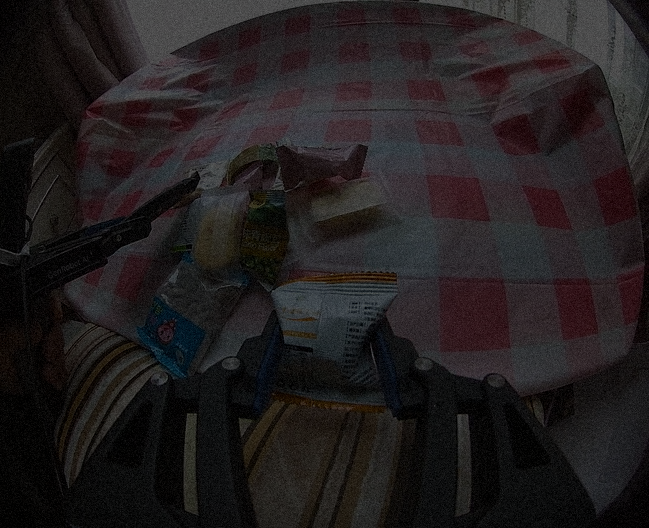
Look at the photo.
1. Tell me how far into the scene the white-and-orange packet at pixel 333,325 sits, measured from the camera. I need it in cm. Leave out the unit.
10.0
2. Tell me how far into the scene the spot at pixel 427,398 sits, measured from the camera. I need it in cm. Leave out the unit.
6.0
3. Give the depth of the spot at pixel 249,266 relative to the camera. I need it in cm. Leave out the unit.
17.9
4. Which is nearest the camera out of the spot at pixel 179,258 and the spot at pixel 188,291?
spot at pixel 188,291
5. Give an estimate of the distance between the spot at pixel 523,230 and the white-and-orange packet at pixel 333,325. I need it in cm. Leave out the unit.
19.9
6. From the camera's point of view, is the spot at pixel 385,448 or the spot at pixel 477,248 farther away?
spot at pixel 477,248
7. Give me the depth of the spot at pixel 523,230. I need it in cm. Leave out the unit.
17.7
